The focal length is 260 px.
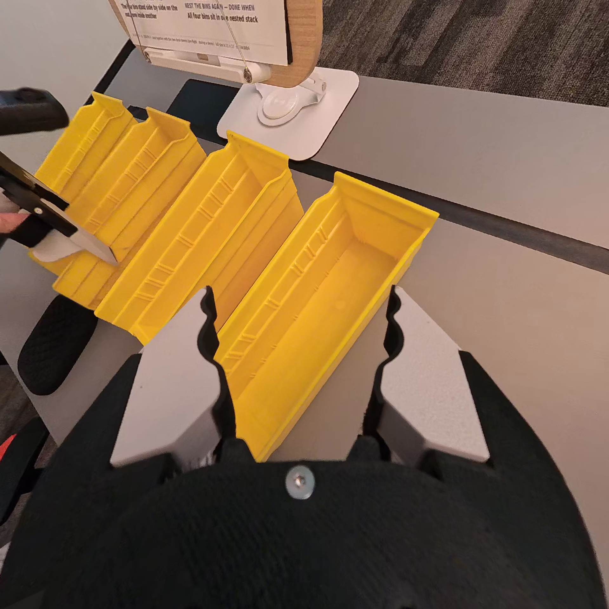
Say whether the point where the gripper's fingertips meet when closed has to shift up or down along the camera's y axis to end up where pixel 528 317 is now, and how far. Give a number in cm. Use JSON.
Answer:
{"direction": "down", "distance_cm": 2.6}

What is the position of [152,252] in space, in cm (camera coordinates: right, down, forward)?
(-18.6, -6.4, 31.2)

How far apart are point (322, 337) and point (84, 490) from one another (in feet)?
0.890

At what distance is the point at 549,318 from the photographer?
25.0cm

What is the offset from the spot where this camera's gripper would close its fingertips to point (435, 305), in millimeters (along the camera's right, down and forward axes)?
(148, 14, 132)

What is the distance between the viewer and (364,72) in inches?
51.98

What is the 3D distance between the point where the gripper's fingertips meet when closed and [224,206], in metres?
0.250

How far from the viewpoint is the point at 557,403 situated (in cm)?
23.3

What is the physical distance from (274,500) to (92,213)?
0.495 meters

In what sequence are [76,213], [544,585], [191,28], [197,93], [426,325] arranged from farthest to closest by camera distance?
[197,93], [76,213], [191,28], [426,325], [544,585]

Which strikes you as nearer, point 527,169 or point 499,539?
point 499,539

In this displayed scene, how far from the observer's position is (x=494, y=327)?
0.863 feet

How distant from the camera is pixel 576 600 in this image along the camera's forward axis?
0.131 feet

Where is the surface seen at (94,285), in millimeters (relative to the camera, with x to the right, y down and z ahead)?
(-296, -27, 359)

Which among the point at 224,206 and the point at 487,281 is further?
the point at 224,206

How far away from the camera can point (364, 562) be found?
41 millimetres

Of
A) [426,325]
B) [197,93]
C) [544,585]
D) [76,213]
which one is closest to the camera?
[544,585]

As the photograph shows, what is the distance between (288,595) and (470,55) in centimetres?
175.9

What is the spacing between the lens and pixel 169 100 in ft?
1.800

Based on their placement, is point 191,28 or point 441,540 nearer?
point 441,540

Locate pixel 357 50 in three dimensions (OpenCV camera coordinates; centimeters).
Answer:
(28.4, -136.5, 137.3)

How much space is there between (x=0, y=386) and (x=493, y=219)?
2678 millimetres

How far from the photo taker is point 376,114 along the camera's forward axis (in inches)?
14.61

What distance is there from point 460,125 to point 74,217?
545 millimetres

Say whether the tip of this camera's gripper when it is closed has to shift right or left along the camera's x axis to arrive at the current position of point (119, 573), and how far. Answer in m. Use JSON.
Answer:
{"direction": "left", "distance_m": 0.027}

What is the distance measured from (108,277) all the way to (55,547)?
0.408 m

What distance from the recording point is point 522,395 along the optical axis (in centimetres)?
24.2
